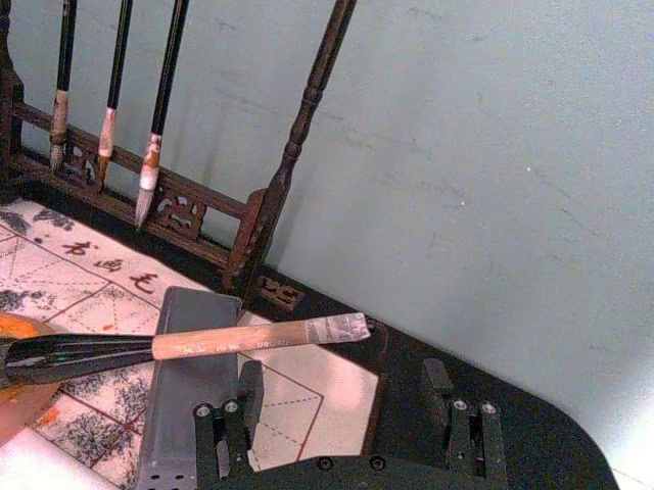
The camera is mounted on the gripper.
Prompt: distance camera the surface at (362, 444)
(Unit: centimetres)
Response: 29.0 centimetres or so.

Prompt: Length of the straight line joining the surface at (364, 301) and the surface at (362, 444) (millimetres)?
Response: It's about 183 millimetres.

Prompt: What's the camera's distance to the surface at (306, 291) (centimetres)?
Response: 44.7 centimetres.

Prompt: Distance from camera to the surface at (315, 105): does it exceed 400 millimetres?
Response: Nope.

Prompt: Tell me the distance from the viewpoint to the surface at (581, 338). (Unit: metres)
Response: It's about 0.400 metres away.

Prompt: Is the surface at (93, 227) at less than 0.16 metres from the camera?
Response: Nope.

